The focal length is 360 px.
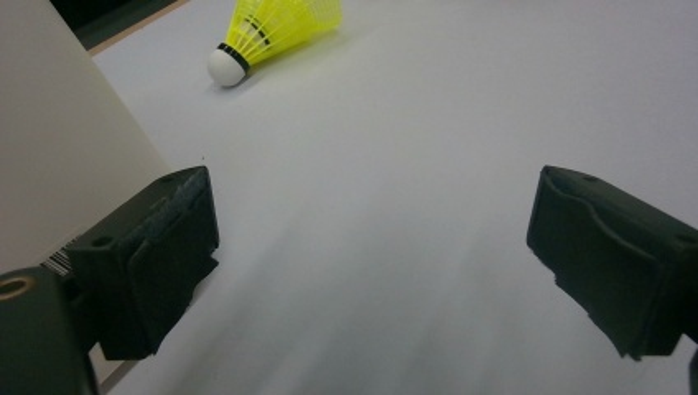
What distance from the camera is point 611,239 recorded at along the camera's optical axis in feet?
0.225

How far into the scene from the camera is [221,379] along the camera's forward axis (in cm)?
12.9

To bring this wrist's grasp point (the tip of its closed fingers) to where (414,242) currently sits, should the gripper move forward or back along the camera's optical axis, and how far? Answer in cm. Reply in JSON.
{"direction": "forward", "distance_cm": 4.0}

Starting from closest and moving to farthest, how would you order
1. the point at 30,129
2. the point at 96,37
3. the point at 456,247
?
the point at 30,129
the point at 456,247
the point at 96,37

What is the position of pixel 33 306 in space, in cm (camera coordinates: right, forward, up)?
(-5.0, 5.6, -1.7)

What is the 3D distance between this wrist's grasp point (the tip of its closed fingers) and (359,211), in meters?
0.058

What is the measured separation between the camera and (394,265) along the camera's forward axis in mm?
146

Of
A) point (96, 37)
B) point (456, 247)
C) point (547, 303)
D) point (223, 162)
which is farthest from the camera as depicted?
point (96, 37)

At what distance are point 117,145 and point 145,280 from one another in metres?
0.071

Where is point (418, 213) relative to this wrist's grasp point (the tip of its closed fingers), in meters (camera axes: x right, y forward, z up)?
(0.022, 0.050, -0.005)

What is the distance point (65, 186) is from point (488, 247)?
14.7 cm

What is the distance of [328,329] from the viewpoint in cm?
13.4

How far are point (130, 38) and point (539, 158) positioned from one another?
16.82 inches

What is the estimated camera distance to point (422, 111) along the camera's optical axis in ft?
0.690

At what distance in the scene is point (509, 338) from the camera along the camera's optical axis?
12.0cm

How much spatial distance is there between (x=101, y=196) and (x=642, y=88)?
0.836 feet

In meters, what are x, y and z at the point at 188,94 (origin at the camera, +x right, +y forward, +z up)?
(-0.125, 0.277, 0.081)

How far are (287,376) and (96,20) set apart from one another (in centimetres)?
191.0

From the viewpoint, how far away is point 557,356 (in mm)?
114

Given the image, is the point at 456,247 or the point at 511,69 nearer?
the point at 456,247

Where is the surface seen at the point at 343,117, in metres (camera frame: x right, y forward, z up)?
(-0.004, 0.220, 0.049)

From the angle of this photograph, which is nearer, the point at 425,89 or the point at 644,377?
the point at 644,377

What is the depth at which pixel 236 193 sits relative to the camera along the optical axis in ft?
0.632

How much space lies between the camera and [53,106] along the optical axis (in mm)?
99

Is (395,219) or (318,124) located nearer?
(395,219)

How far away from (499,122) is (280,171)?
12.2 centimetres

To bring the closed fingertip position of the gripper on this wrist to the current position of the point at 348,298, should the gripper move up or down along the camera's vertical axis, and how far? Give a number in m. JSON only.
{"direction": "down", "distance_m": 0.038}
